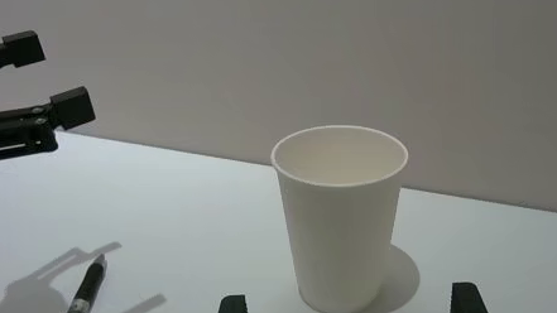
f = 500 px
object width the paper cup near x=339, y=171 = 7.0 cm
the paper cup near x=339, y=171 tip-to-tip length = 12.7 cm
